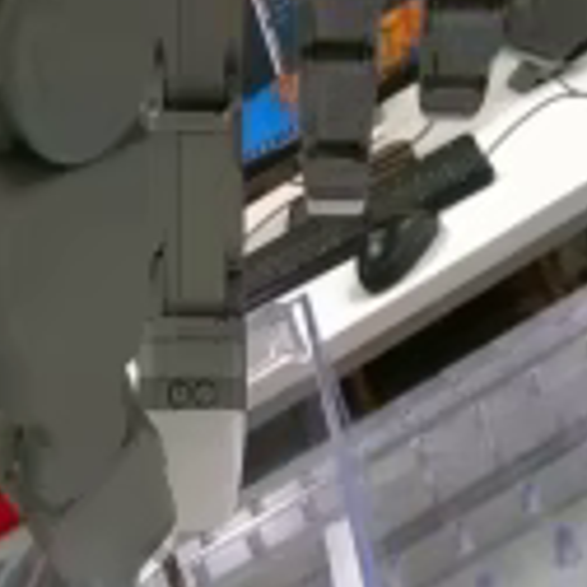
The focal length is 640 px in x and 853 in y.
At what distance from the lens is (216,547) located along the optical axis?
272 mm

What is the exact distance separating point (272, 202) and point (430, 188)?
18.63 inches

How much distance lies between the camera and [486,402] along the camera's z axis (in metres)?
0.261

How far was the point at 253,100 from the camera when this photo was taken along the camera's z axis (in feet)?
3.053

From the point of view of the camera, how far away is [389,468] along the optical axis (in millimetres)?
259

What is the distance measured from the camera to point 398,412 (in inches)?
11.35

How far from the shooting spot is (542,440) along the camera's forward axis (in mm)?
236

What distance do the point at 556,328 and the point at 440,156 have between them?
549 millimetres

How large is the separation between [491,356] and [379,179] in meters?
0.605

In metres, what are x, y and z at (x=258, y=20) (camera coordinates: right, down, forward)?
(-0.050, -0.295, 0.918)

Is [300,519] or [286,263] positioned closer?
[300,519]

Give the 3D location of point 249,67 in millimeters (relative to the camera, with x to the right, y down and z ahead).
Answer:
(-64, -247, 927)

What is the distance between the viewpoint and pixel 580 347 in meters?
0.259

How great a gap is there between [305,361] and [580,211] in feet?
1.364

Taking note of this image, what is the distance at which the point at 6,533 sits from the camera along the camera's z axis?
0.587 metres

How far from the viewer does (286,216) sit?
1003 millimetres

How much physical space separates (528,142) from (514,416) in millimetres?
545

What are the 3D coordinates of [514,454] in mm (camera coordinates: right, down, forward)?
(83, 45, 237)

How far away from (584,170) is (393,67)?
0.368 metres
